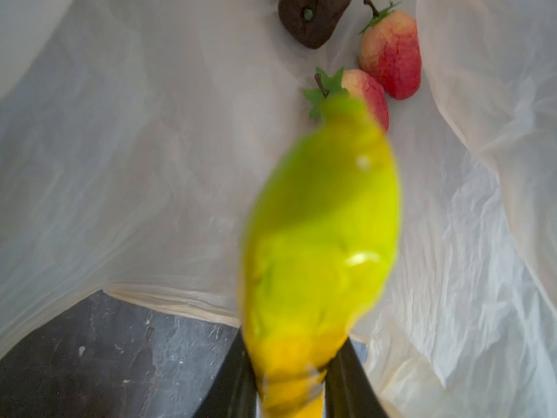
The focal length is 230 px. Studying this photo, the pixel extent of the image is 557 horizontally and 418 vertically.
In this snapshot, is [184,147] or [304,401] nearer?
[304,401]

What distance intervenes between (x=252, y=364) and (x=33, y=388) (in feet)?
0.575

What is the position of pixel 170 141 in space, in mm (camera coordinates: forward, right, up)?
(179, -81, 48)

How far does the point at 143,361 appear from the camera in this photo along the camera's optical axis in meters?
0.172

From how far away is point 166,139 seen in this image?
178 mm

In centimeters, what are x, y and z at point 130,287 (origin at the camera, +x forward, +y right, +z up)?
(17.0, -10.3, -5.1)

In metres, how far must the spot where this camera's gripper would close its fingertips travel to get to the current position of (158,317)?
0.122

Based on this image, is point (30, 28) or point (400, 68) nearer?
point (30, 28)

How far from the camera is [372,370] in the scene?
0.225 metres

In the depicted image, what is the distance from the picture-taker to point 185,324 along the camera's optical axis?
18.0 centimetres

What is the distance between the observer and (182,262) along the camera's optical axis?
18.0cm

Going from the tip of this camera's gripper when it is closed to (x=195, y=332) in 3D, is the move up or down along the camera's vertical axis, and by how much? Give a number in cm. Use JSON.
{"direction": "down", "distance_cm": 3.8}

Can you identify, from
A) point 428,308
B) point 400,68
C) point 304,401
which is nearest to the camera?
point 304,401

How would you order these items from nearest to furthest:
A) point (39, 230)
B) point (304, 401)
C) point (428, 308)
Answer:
point (304, 401) → point (39, 230) → point (428, 308)

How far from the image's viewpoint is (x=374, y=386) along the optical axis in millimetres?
225

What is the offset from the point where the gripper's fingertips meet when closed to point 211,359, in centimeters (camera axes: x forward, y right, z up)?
(8.9, -5.5, -5.9)

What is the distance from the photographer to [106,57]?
169 millimetres

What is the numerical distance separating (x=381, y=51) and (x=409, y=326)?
25.3 cm

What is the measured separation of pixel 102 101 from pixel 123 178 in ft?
0.170

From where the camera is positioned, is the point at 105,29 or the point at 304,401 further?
the point at 105,29

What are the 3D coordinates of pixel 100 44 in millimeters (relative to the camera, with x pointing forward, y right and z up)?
(168, -125, 109)

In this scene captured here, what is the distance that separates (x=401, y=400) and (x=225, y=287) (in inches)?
8.26

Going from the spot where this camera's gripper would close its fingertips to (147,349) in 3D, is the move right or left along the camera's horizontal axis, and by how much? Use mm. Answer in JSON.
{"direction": "left", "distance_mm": 96}

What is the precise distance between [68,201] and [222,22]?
0.171 m

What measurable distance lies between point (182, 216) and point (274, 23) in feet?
0.575

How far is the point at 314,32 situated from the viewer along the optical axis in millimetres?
183

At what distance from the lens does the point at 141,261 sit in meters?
0.172
